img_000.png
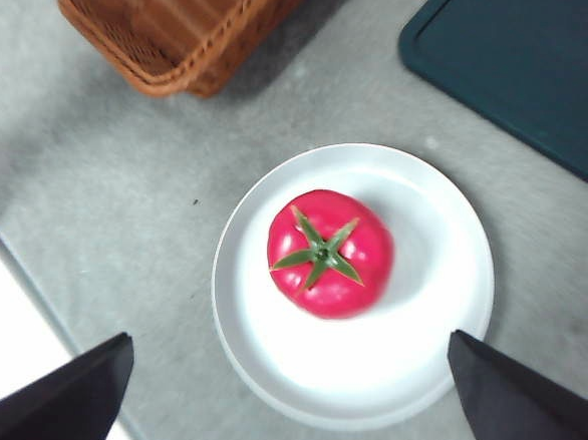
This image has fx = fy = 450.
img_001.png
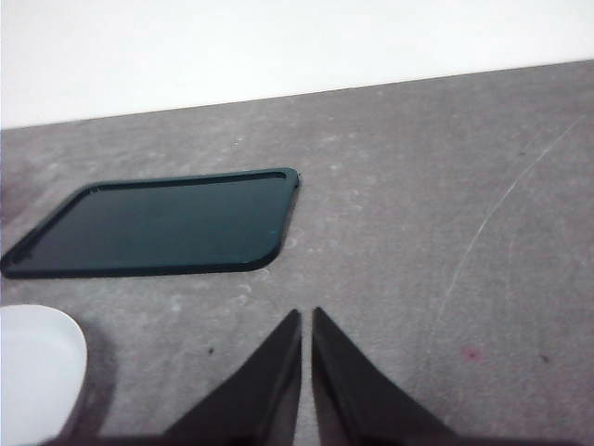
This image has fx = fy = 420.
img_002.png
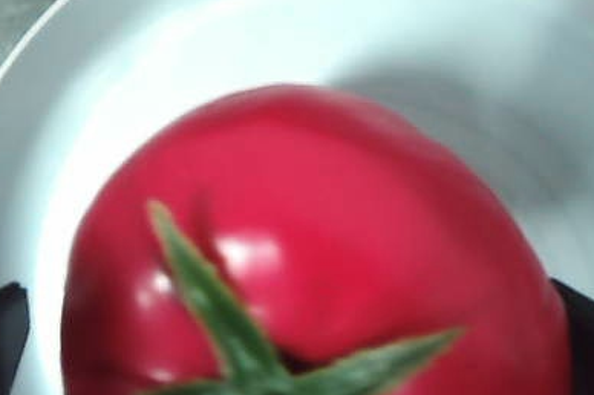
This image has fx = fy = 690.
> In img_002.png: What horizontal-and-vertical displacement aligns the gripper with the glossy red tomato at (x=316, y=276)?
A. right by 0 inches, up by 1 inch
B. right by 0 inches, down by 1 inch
A
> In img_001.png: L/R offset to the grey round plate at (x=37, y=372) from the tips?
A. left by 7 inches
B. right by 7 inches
A
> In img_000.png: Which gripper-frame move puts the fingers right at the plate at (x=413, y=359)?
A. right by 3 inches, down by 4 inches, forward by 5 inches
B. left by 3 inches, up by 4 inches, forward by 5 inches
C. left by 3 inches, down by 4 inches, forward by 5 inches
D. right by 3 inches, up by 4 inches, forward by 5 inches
A
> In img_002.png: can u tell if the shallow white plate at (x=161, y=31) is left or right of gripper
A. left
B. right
A
